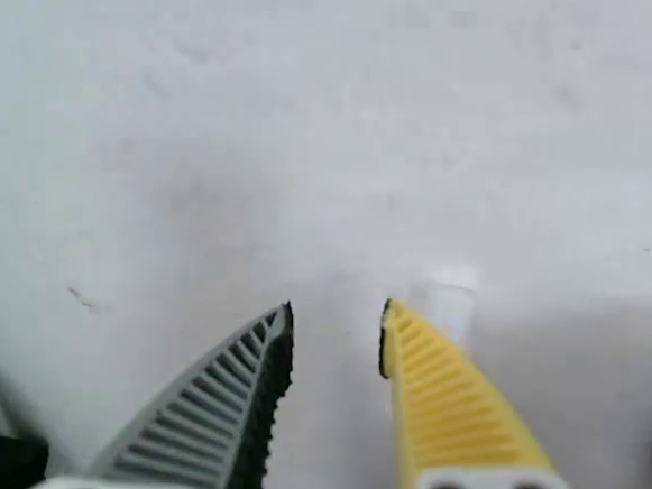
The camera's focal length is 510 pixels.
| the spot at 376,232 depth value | 6.8 inches |
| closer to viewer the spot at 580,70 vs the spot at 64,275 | the spot at 580,70 |
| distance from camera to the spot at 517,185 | 6.0 inches |
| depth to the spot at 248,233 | 7.6 inches |
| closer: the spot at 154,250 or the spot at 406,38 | the spot at 406,38 |
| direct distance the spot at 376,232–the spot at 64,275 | 6.0 inches |
